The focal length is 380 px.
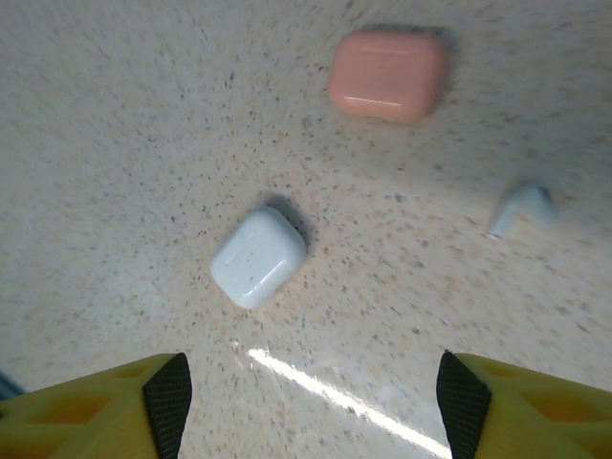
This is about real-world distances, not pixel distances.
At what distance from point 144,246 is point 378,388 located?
0.616ft

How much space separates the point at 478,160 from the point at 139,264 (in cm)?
23.6

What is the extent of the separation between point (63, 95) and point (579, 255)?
37.5 centimetres

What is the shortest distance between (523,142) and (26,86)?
384mm

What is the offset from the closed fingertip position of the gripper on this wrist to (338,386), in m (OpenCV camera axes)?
(0.017, 0.056, 0.128)

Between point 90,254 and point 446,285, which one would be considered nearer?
point 446,285

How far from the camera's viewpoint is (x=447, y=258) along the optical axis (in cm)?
20.0

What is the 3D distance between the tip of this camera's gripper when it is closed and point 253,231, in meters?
0.134

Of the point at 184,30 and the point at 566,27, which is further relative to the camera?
the point at 184,30

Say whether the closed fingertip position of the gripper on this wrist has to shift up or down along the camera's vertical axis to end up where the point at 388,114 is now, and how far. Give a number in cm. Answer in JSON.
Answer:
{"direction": "up", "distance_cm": 9.8}

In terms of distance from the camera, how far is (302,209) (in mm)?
229

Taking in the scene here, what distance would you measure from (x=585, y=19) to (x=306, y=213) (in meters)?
0.169

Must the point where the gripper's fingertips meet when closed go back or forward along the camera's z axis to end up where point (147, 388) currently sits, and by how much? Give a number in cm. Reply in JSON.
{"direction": "back", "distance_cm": 2.2}

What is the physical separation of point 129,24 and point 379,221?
239mm

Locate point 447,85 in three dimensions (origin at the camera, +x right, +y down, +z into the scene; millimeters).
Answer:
(75, -80, 200)

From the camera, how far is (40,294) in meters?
0.313

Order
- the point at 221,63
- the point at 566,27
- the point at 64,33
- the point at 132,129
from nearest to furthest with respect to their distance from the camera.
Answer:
the point at 566,27 < the point at 221,63 < the point at 132,129 < the point at 64,33

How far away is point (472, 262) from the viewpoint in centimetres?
19.6

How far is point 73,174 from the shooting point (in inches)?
11.78

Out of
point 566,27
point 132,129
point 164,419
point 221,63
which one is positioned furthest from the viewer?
point 132,129

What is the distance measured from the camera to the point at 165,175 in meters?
0.266

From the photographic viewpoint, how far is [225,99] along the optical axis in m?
0.249

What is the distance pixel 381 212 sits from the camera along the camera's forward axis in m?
0.213

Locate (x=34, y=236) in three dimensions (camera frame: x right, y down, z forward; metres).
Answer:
(-0.232, 0.003, 0.315)

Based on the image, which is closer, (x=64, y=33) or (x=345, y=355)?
(x=345, y=355)

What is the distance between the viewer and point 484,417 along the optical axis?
69mm

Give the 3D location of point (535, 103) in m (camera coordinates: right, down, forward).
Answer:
(0.114, -0.065, 0.185)
